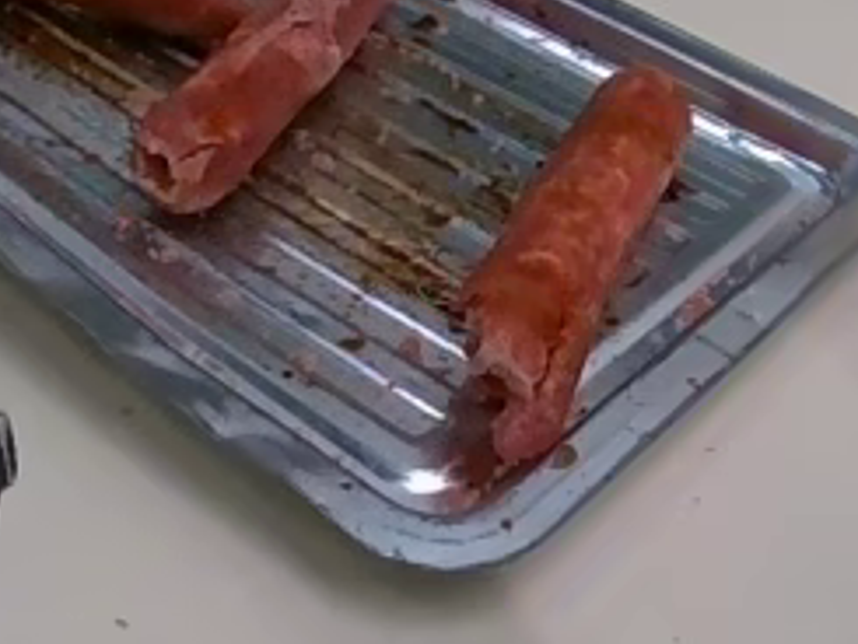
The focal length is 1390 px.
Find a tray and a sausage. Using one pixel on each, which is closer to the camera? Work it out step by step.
Tray: at (765, 159), depth ≈ 25.0 cm
Sausage: at (562, 264), depth ≈ 18.5 cm
Depths: 18.5 < 25.0
Closer: sausage
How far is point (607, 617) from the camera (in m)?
0.167
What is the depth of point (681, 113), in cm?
23.1
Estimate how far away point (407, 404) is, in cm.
18.4
